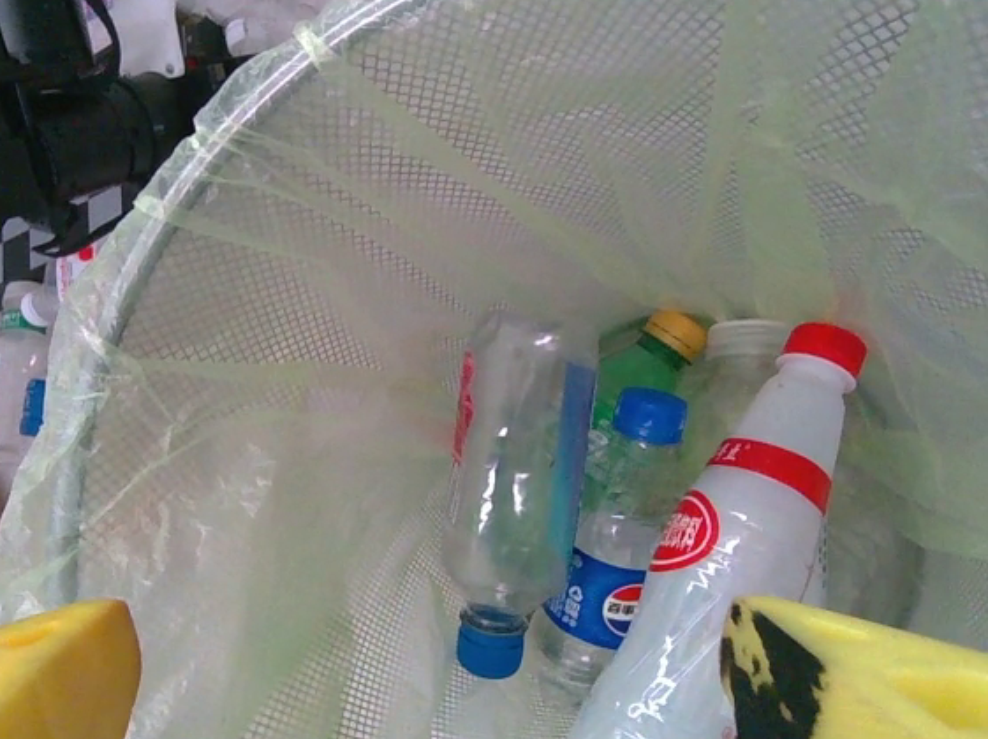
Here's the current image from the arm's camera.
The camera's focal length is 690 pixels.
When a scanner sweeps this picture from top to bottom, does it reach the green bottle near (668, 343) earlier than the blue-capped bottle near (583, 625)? yes
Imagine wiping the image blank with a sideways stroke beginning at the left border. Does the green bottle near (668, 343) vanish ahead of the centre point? no
